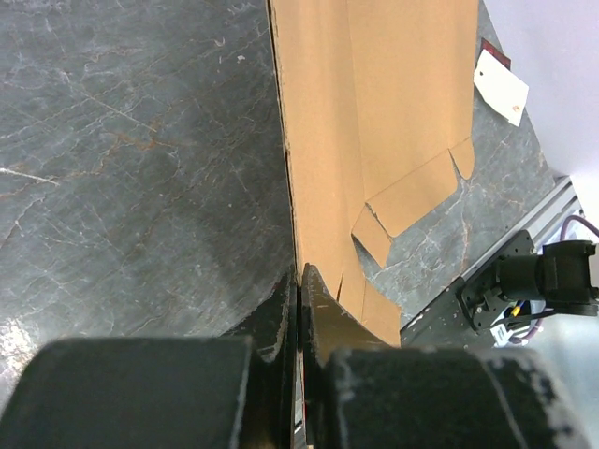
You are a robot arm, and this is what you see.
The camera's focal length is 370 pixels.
> The surface at 39,25 and the surface at 585,398: which is further from the camera?
the surface at 585,398
> Could you estimate how far the white tag at 502,84 is from the camera? I need it in cm. Roughly is fine. Say it as you would aloud.
sixty centimetres
> Which sits closer to the camera, the surface at 489,344 or the surface at 19,296, in this frame?
the surface at 19,296
